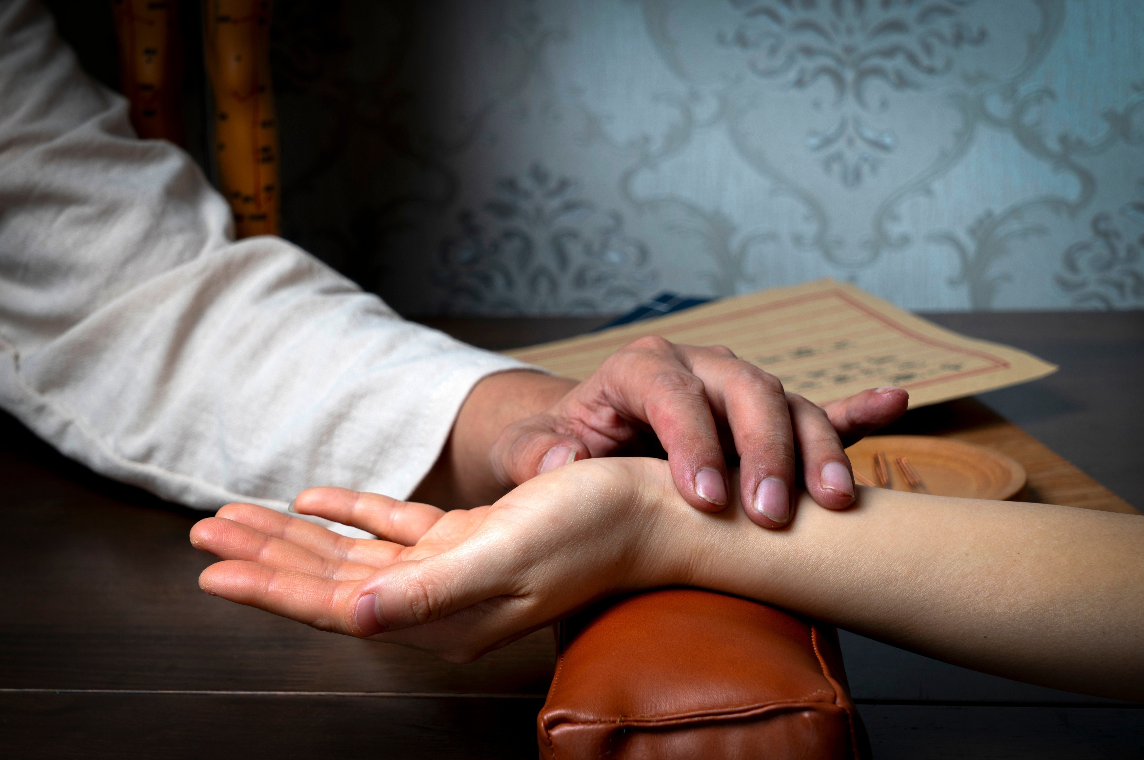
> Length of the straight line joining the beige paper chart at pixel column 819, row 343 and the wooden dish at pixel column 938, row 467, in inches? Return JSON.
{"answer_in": 6.2}
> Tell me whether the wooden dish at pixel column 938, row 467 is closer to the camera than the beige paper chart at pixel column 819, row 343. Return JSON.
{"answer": true}
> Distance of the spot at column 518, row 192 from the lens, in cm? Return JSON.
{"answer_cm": 87.2}
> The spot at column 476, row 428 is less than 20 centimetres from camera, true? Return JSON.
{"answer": false}
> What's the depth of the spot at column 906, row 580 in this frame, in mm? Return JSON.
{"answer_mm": 325}
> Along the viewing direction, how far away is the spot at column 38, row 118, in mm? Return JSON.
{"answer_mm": 515}
